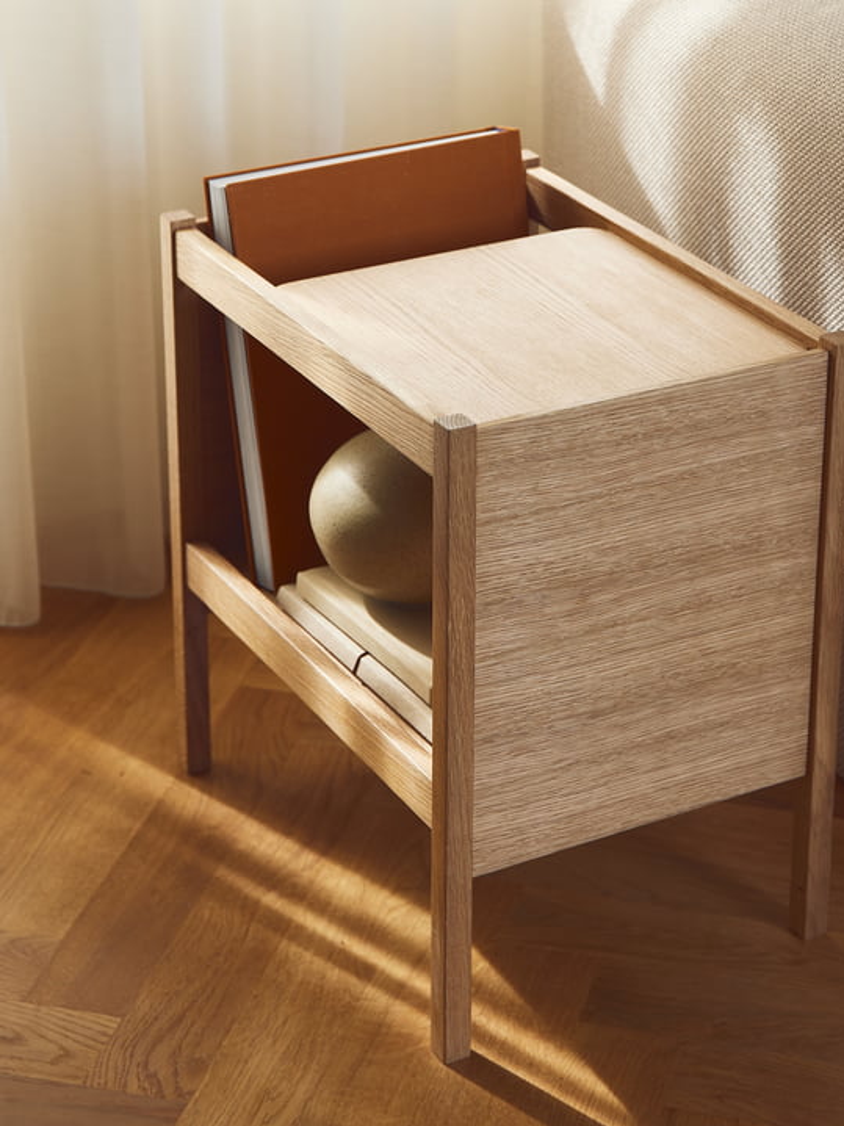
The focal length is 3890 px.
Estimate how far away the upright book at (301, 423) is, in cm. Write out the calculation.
Edges: (292, 162), (292, 581)
Actual size ≈ 31.9 cm
Size in pixels = 581 - 162 = 419 px
Depth = focal length · actual size / size in pixels = 3890 · 31.9 / 419 = 296.2 cm
